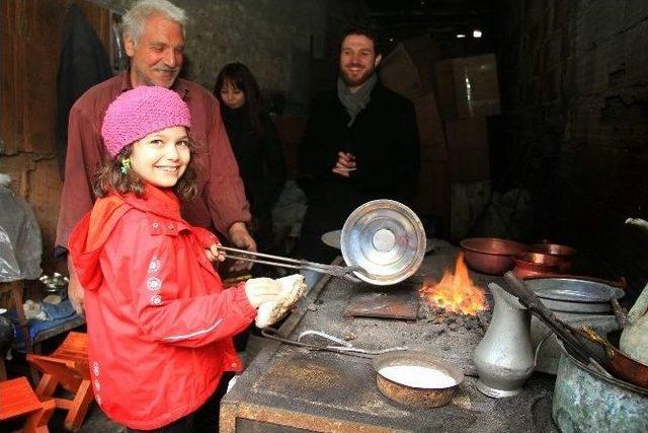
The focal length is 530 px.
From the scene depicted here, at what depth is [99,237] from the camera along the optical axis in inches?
76.6

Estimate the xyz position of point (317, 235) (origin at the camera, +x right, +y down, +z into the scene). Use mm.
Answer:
(-53, 155, 4262)

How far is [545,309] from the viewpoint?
1.65 m

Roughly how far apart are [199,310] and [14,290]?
2429 mm

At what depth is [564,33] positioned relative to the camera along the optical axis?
16.0 feet

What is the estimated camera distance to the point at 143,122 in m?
2.04

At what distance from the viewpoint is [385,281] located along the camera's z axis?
284 cm

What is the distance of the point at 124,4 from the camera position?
5.01 m

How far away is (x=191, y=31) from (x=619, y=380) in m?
6.04

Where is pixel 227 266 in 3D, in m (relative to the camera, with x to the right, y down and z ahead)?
(-0.73, 0.38, 4.03)

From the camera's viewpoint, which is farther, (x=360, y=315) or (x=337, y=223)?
(x=337, y=223)

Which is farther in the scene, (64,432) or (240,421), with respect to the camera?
(64,432)

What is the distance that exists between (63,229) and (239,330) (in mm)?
1350

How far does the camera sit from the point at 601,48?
367cm

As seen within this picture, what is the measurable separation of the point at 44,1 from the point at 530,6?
18.5ft

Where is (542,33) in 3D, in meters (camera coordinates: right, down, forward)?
(2.47, -2.07, 6.01)

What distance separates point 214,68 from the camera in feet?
22.1

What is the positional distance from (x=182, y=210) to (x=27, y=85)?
81.9 inches

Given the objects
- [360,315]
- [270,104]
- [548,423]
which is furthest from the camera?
[270,104]

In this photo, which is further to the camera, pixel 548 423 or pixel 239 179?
pixel 239 179

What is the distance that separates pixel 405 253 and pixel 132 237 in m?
1.54

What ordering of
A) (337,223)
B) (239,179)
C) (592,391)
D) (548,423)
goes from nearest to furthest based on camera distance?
(592,391) < (548,423) < (239,179) < (337,223)

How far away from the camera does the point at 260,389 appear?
190cm
